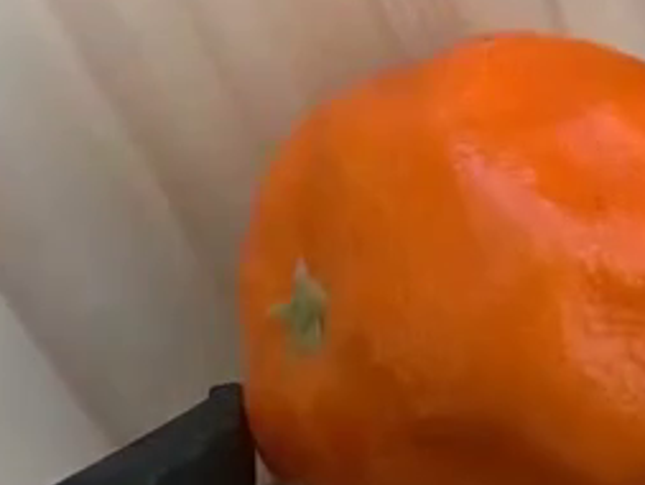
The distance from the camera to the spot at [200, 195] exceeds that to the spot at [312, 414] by 50 millimeters.
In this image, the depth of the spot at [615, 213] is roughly 78 millimeters.
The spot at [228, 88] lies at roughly 134 millimeters from the camera.
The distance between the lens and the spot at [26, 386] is 145 millimeters.
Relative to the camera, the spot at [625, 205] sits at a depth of 79 millimeters.
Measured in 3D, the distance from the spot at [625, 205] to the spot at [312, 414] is 39 millimeters.
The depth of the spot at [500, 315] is 76 millimeters.
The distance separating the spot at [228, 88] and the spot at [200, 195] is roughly 18 millimeters.
